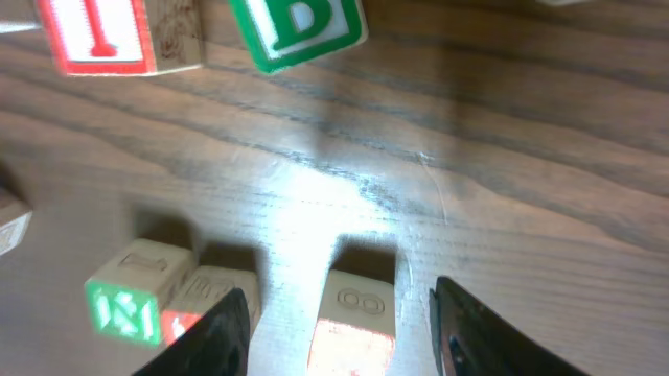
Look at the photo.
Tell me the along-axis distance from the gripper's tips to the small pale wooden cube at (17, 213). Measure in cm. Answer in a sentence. Counting only the direction the gripper points, the small pale wooden cube at (17, 213) is ahead of the jaw tips by 6.5 centimeters.
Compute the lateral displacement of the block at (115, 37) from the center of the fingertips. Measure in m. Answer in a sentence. Compared with the fingertips, the block at (115, 37) sits off to the side by 0.059 meters left.
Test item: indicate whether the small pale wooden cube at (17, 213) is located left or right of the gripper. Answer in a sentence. Measured against the claw, the small pale wooden cube at (17, 213) lies left.
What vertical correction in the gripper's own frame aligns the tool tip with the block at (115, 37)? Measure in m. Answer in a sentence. The TCP, moving up or down in the gripper's own frame to center on the block at (115, 37), needs to go 0.070 meters up.
